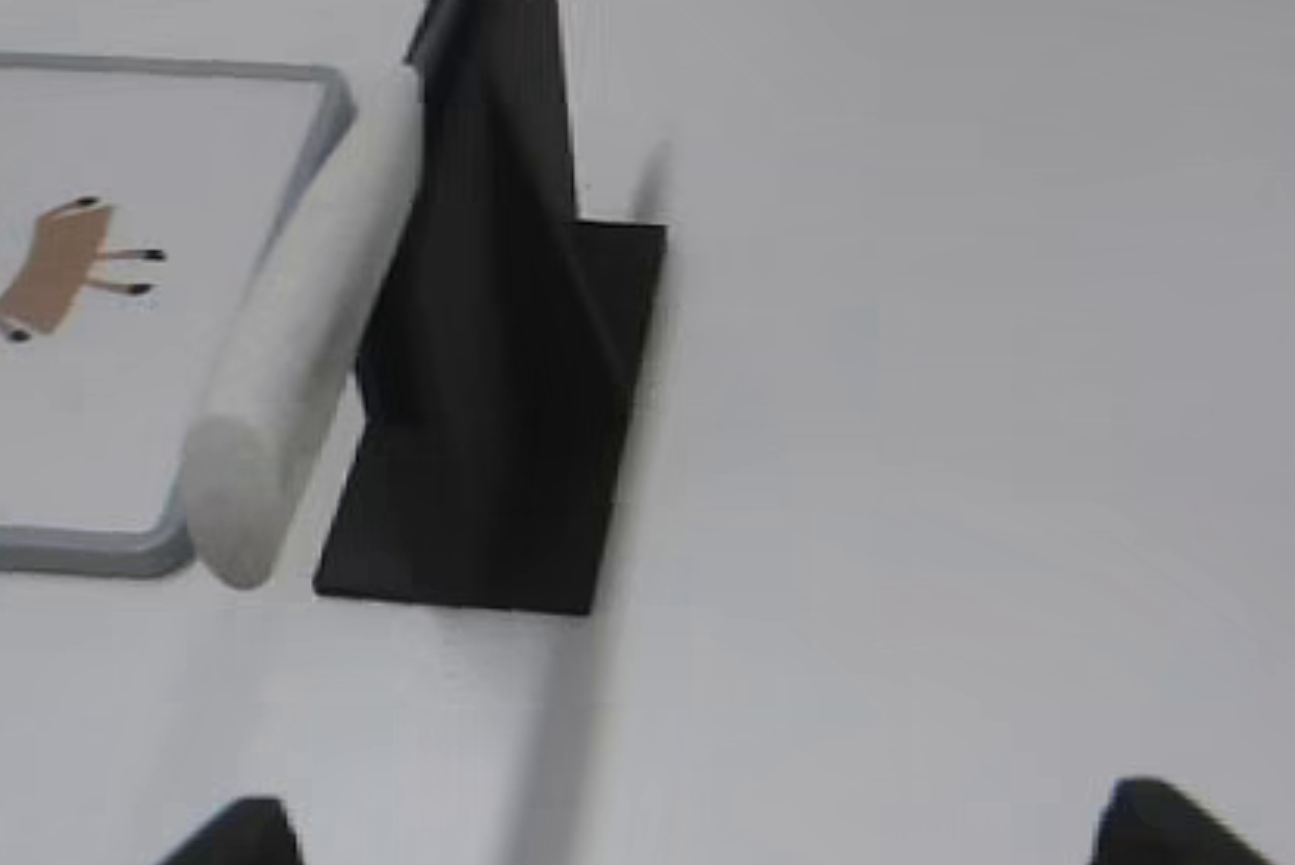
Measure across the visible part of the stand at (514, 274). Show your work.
Physical size ≈ 17.3 cm
Opposite edges: (453, 607), (560, 33)
Apparent size = sqrt((560 - 453)^2 + (607 - 33)^2) = 584 px
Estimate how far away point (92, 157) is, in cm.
53.3
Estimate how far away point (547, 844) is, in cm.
38.7
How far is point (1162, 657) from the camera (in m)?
0.416
